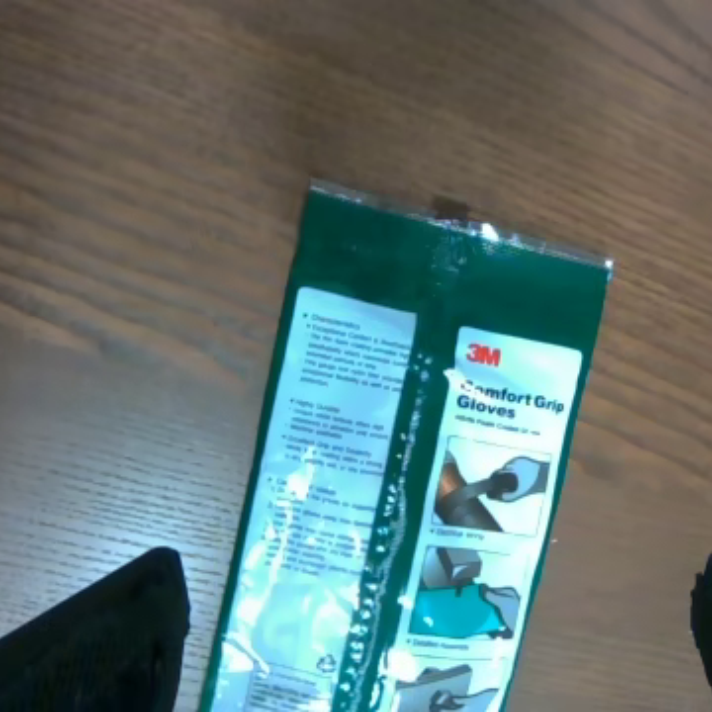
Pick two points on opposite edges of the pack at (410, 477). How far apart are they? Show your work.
Physical size ≈ 13.5 cm
Endpoints: (258, 445), (556, 509)
Size in pixels = √((556 − 258)² + (509 − 445)²) = 305 px
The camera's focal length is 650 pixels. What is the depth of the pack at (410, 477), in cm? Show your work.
Distance = focal length × physical size / size in pixels = 650 × 13.5 / 305 = 28.8 cm
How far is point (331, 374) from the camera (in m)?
0.267
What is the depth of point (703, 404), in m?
0.325
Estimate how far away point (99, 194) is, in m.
0.252
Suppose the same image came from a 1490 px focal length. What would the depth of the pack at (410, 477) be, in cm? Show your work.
Distance = focal length × physical size / size in pixels = 1490 × 13.5 / 305 = 66.0 cm
